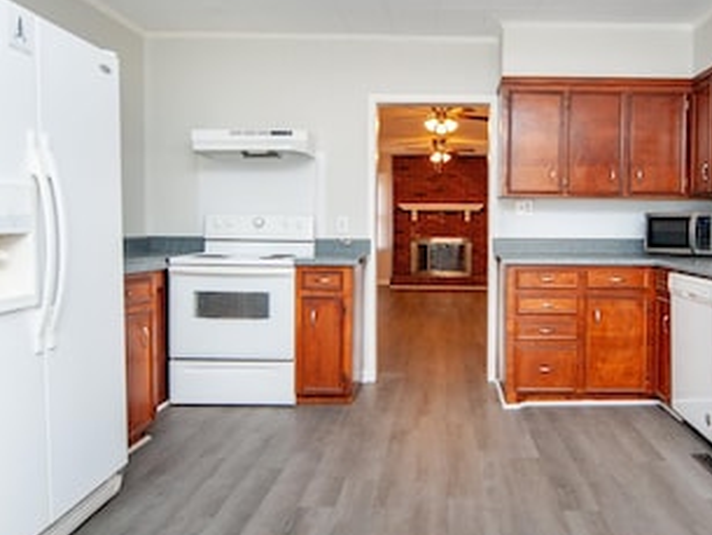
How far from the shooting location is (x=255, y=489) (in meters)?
2.70

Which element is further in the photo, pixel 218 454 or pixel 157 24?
pixel 157 24

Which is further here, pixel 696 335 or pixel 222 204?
pixel 222 204

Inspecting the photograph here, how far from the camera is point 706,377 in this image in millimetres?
2759

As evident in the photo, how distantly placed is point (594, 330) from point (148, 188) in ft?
11.0

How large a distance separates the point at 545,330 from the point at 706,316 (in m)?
1.03

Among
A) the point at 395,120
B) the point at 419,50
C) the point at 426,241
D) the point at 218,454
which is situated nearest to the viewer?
the point at 218,454

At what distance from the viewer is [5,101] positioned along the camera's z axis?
1.97 meters

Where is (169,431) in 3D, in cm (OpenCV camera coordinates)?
(-99, 90, 351)

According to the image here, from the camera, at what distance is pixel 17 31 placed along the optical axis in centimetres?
201

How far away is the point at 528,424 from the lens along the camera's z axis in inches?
131

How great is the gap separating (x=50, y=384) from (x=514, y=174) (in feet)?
9.44

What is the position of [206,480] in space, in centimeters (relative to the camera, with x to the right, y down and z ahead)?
(-64, 96, 283)

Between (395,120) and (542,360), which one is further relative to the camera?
(395,120)

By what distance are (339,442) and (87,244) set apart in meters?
1.59

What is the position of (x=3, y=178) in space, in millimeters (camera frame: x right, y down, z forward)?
(-1050, -279, 1976)

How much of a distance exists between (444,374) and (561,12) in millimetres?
2752

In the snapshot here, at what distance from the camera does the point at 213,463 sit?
3.01 meters

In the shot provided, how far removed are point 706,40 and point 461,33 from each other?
5.53 ft

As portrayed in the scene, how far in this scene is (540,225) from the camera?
4132 millimetres

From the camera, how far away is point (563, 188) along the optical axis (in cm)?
379

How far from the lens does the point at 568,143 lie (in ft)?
12.4

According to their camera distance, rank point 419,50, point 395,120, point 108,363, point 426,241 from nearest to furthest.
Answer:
point 108,363
point 419,50
point 395,120
point 426,241
